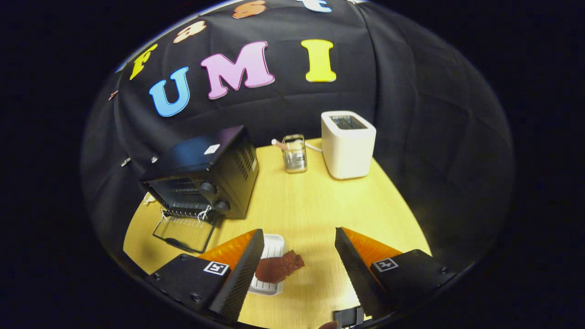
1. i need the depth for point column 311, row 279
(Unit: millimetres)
218 mm
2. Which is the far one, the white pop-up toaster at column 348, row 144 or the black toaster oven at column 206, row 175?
The white pop-up toaster
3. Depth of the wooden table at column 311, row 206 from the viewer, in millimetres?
372 mm
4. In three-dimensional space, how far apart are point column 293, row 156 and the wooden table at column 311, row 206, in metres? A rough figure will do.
0.19 m
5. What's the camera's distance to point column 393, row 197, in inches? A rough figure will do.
12 in
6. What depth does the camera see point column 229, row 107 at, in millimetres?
655 mm
